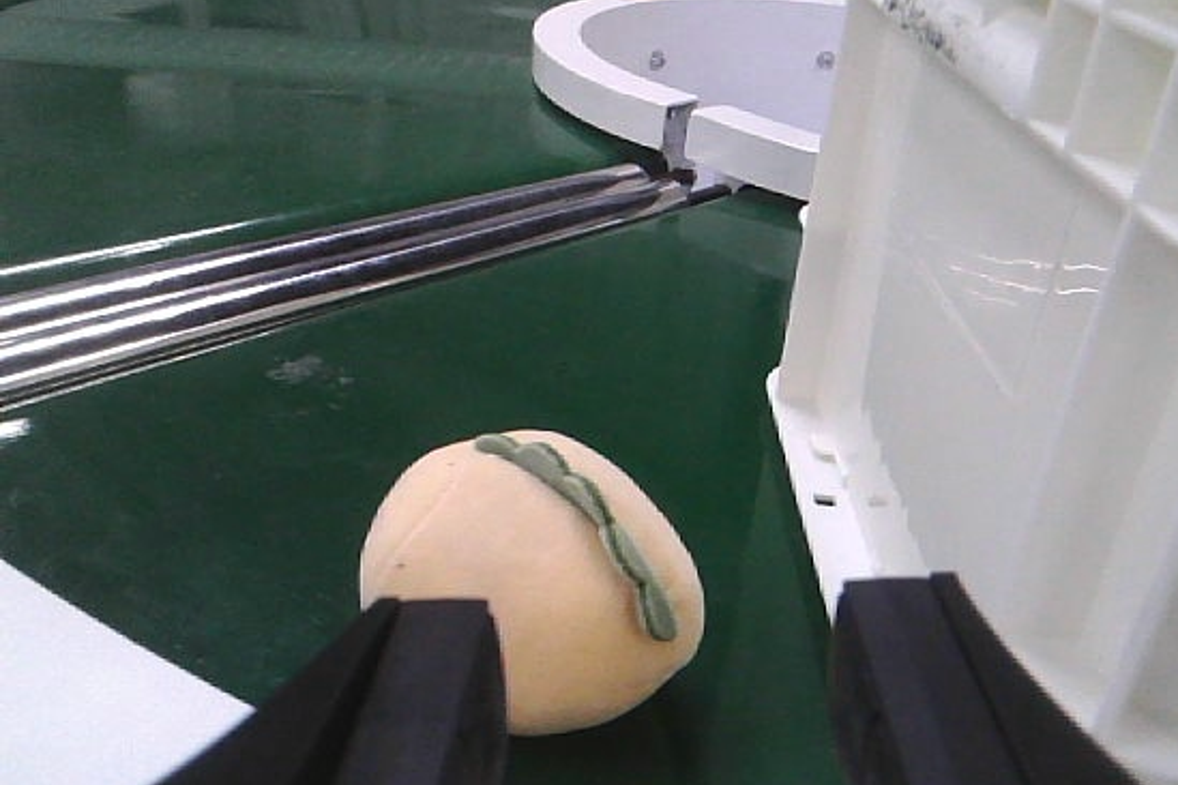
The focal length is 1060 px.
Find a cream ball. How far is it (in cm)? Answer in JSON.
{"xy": [526, 582], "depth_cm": 28.1}
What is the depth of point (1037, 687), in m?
0.090
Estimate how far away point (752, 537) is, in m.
0.371
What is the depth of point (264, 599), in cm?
31.9
